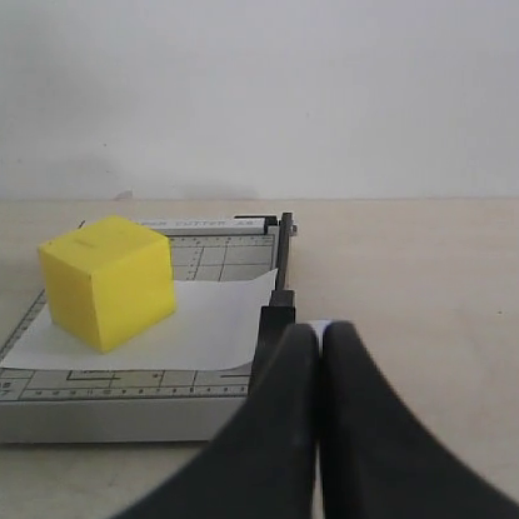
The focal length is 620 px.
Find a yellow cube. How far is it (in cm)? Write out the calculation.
Location: (108, 272)
Edges: (47, 304), (171, 263)
Size in the image = sqrt((171 - 47)**2 + (304 - 263)**2) = 131 px
Physical size ~ 8.7 cm
Distance from the camera = focal length * physical size / size in the image = 620 * 8.7 / 131 = 41.2 cm
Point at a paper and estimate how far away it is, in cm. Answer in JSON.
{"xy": [210, 333], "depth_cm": 42.2}
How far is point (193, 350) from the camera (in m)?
0.41
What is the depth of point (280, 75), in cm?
64.7
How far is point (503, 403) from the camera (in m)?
0.41
